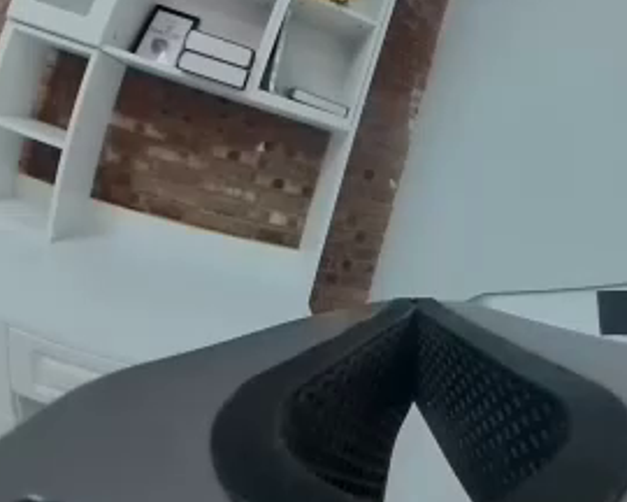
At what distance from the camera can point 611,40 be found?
0.464 meters

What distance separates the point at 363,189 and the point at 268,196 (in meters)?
0.341

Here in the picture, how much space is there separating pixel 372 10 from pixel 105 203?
1.020 m

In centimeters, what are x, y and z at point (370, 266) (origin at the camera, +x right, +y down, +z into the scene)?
(21.4, 6.2, 138.2)

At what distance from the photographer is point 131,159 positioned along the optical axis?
1130mm

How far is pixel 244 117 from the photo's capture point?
114.0cm

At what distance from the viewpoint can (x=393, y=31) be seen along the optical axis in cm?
109.9

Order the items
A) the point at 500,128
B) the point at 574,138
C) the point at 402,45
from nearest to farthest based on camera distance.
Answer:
the point at 574,138
the point at 500,128
the point at 402,45

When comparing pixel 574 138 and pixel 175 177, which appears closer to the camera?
pixel 574 138

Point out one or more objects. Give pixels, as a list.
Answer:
- desk (84, 275)

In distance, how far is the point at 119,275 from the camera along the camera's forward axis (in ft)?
2.933

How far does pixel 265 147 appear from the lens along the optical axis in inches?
46.64

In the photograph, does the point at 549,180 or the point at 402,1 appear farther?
the point at 402,1

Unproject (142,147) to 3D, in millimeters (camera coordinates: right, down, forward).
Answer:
(-571, -303, 1124)

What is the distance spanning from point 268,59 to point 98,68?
446 millimetres

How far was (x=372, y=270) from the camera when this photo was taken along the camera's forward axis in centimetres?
138.8

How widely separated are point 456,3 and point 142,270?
1.382 m

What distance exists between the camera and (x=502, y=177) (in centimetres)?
78.4
